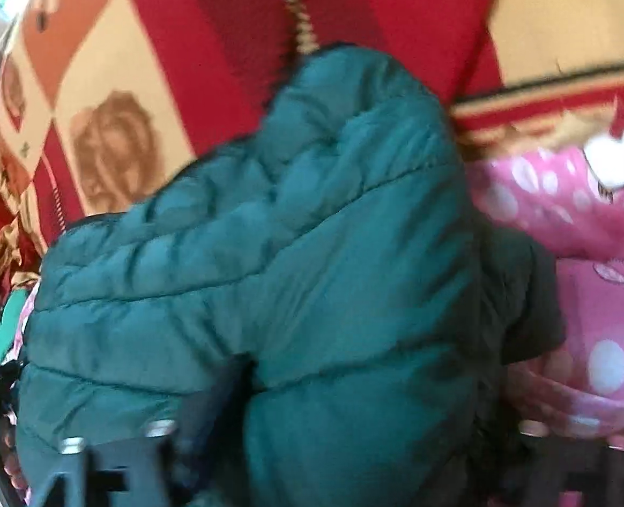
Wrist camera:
Q1. Quick one: depth of the jacket near x=283, y=245 in cm? No need to be exact.
A1. roughly 12 cm

Q2. So how far away from us is the spot at pixel x=61, y=202 in this picture in cm? No need to be exact.
A2. roughly 44 cm

Q3. How far off is the spot at pixel x=238, y=330 from whoever took this picture in cm? No need to be exact.
A3. roughly 11 cm

Q4. which one is more distant the spot at pixel x=193, y=238 or the spot at pixel x=195, y=143
A4. the spot at pixel x=195, y=143

Q5. Please tell me the depth of the spot at pixel x=546, y=383 as seen from the camera. Answer in cm. No need to be exact.
A5. roughly 10 cm

Q6. From where the camera sits, does the spot at pixel x=188, y=104 lie nearer than the spot at pixel x=276, y=307?
A6. no

